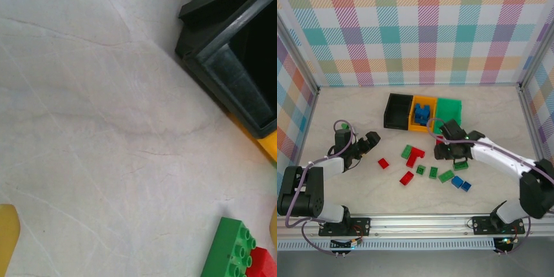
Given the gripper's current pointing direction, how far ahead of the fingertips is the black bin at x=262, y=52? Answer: ~0.208 m
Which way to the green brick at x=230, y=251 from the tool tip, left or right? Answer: right
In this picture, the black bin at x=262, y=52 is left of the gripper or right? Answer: right
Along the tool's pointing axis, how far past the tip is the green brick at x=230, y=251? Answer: ~0.070 m
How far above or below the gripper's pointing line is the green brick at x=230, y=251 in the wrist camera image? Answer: down 0.112 m
